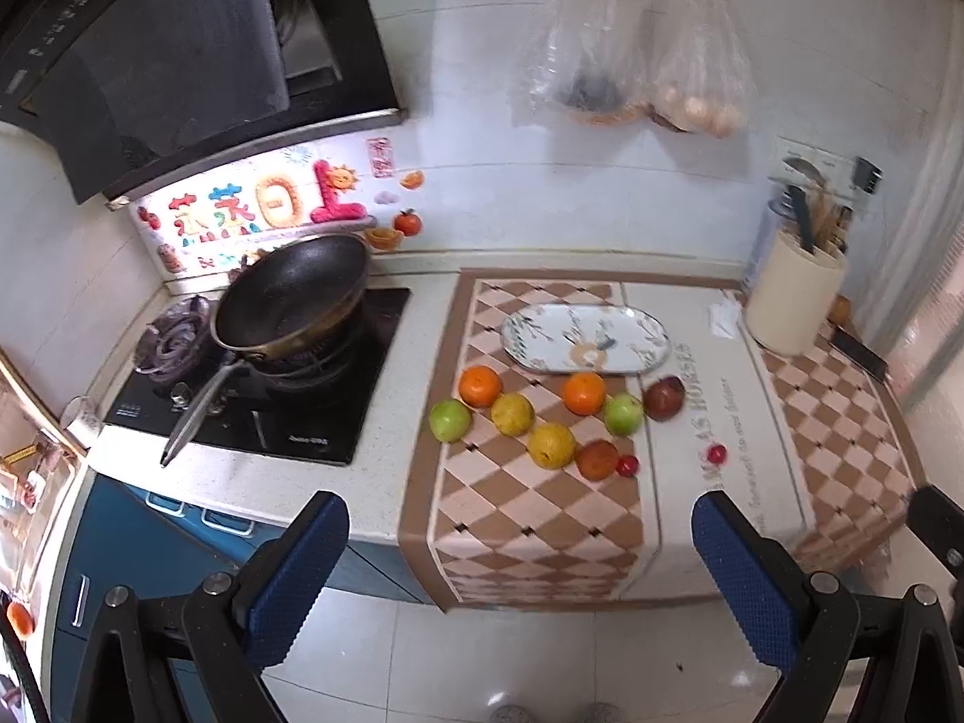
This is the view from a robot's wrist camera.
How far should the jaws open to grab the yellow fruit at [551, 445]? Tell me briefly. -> The estimated width of the yellow fruit at [551, 445] is 0.063m.
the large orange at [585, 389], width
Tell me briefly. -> To grasp the large orange at [585, 389], the gripper must open about 0.063m.
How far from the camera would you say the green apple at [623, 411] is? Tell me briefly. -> Relative to the camera, the green apple at [623, 411] sits at a depth of 0.549m.
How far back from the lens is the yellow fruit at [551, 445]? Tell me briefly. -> The z-distance from the camera to the yellow fruit at [551, 445] is 0.523m.
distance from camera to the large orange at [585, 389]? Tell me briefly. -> Along the camera's viewing axis, the large orange at [585, 389] is 0.588m out.
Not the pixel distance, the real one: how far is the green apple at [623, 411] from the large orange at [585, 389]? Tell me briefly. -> distance from the green apple at [623, 411] to the large orange at [585, 389] is roughly 0.067m
